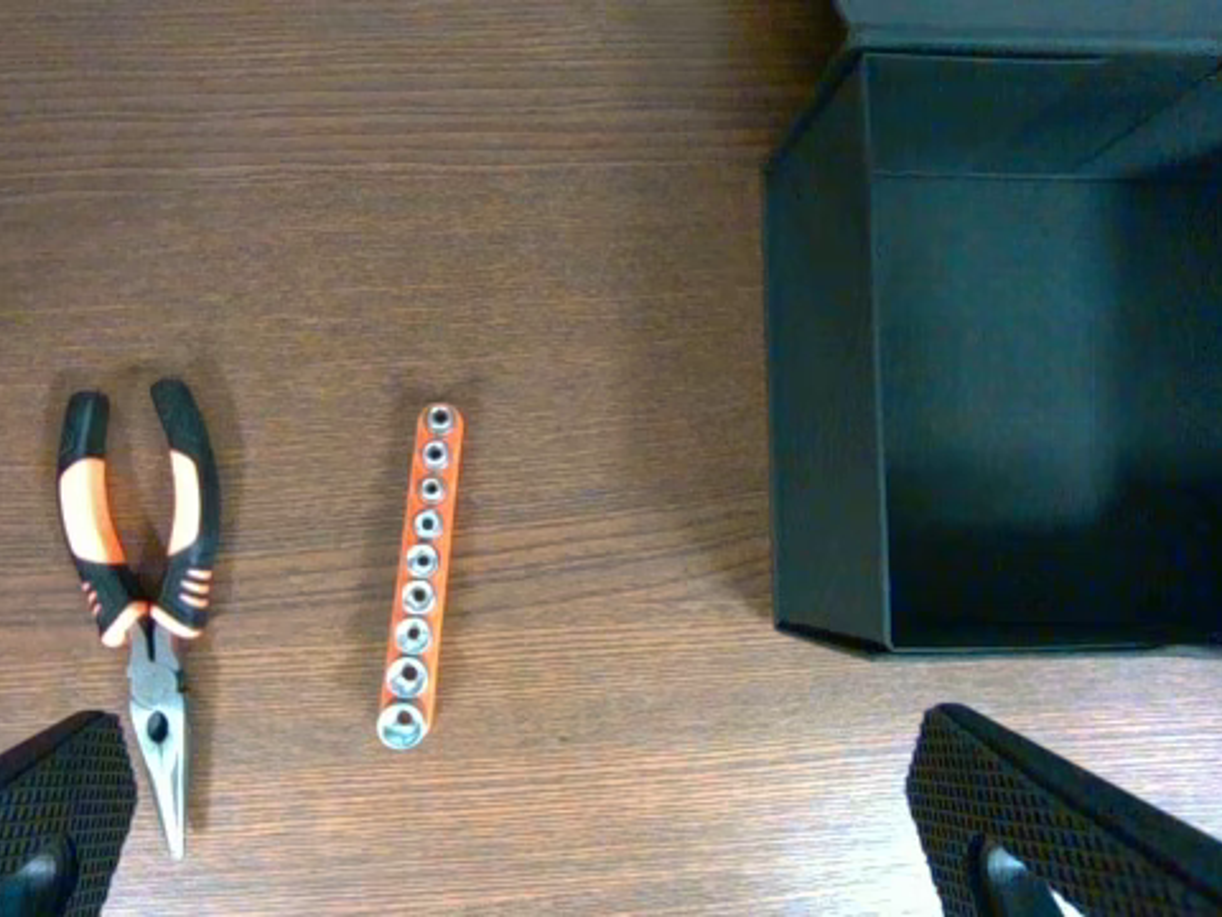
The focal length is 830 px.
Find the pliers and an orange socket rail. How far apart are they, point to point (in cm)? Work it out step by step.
Pliers: at (148, 622), depth ≈ 28.7 cm
Orange socket rail: at (436, 459), depth ≈ 29.9 cm
Difference across the image ≈ 11.4 cm
Depth difference = 29.9 - 28.7 = 1.2 cm
Distance = √(difference across the image² + depth difference²) = √(11.4² + 1.2²) = 11.5 cm
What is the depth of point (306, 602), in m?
0.303
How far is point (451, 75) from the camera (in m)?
0.327
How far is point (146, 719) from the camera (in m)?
0.283
